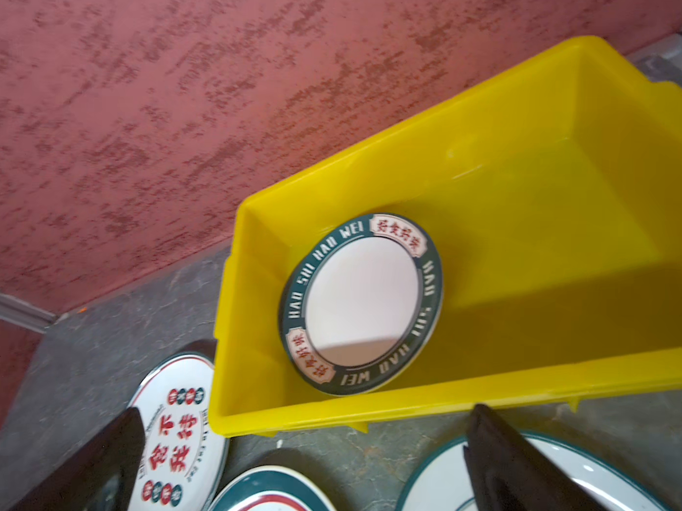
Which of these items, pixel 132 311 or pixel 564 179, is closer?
pixel 564 179

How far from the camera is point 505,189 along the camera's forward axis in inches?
13.96

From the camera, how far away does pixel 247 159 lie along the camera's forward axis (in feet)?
1.45

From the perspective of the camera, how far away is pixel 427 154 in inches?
13.84

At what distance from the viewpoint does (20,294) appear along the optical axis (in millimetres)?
652

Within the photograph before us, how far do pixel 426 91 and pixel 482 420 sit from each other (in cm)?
38.5

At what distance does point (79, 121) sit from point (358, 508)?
49.3cm

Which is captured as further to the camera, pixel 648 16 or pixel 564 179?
pixel 648 16

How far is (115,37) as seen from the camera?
30.0 centimetres

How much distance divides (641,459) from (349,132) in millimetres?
375

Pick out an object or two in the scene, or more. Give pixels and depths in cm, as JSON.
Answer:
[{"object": "bright yellow plastic bin", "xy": [547, 132], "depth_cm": 34.4}]

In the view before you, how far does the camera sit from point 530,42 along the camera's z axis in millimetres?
374

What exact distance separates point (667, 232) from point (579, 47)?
0.15 meters

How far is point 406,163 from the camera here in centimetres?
35.8

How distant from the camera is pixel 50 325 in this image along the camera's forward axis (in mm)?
690

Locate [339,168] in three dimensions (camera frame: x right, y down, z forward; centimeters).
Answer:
(-0.3, -8.9, 35.5)

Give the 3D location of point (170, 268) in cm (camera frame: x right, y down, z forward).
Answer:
(-32.0, 2.2, 57.8)

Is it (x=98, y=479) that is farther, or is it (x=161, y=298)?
(x=161, y=298)
